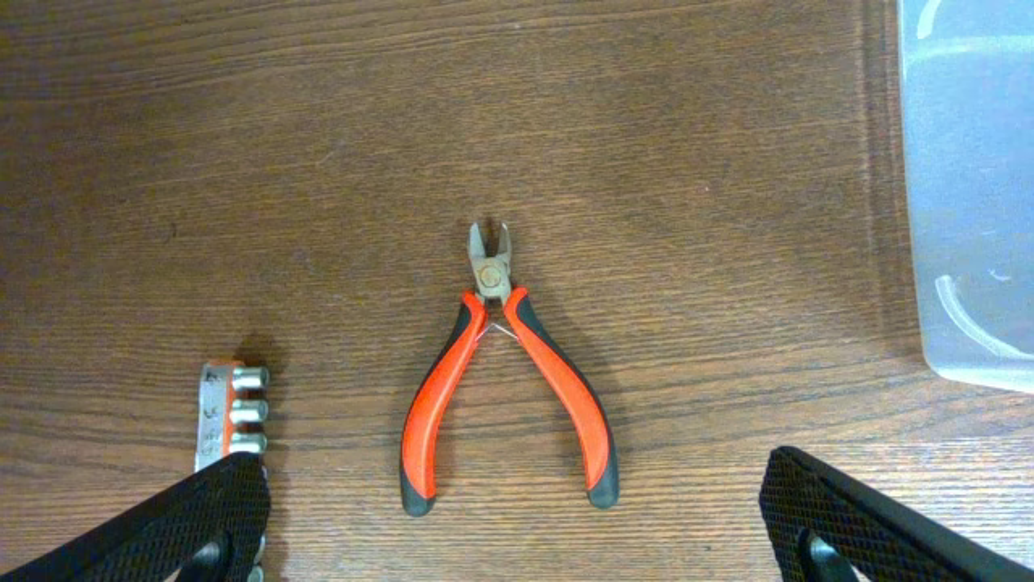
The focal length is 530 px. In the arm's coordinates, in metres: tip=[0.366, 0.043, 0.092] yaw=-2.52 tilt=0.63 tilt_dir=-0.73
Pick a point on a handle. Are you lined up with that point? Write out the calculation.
Handle: pixel (572, 388)
Spot straight below the gripper: (558, 428)
Offset right in the picture ≈ 0.006 m
Offset up in the picture ≈ 0.014 m
Picture right, in the arm's axes = (cos(yaw), sin(yaw)) = (cos(-2.52), sin(-2.52)) = (-0.813, -0.582)
Picture up, in the arm's axes = (-sin(yaw), cos(yaw)) = (0.582, -0.813)
Move = offset right × picture right + offset up × picture up = 0.006 × (-0.813, -0.582) + 0.014 × (0.582, -0.813) = (0.003, -0.015) m
Goal = tip + move = (0.366, 0.043) + (0.003, -0.015) = (0.369, 0.028) m
Distance to move = √(0.003² + (-0.015)²) = 0.015 m
Lined up (within 0.02 m)? 0.015 < 0.02, so yes
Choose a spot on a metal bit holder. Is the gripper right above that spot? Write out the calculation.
Metal bit holder: pixel (231, 390)
Spot straight below the gripper: (558, 428)
Offset right in the picture ≈ -0.122 m
Offset up in the picture ≈ 0.012 m
Picture right, in the arm's axes = (cos(yaw), sin(yaw)) = (cos(-2.52), sin(-2.52)) = (-0.813, -0.582)
Picture up, in the arm's axes = (-sin(yaw), cos(yaw)) = (0.582, -0.813)
Move = offset right × picture right + offset up × picture up = -0.122 × (-0.813, -0.582) + 0.012 × (0.582, -0.813) = (0.106, 0.061) m
Goal = tip + move = (0.366, 0.043) + (0.106, 0.061) = (0.472, 0.104) m
Distance to move = √(0.106² + 0.061²) = 0.122 m
Lined up (within 0.02 m)? 0.122 ≥ 0.02, so no
